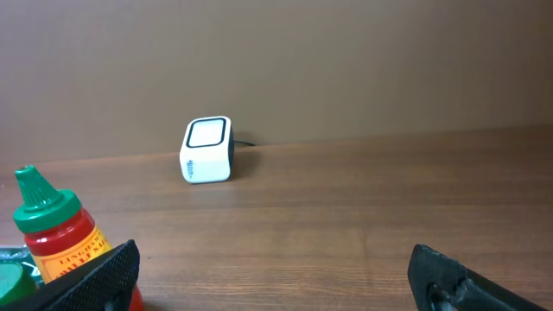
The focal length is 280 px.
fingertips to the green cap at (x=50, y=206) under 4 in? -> no
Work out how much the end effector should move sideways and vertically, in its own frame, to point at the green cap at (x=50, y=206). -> left: 6.5 in, down: 1.9 in
